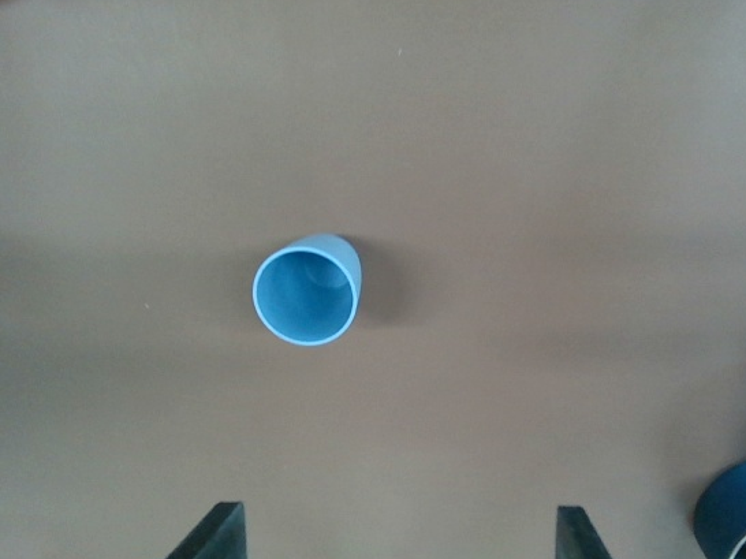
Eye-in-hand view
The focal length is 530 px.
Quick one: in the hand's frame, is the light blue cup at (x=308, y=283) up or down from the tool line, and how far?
Up 6.1 cm
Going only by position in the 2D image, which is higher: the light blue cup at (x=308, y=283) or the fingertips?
The light blue cup at (x=308, y=283)
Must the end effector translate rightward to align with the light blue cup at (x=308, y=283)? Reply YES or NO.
NO
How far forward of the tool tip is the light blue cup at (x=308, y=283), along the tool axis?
About 33.9 cm
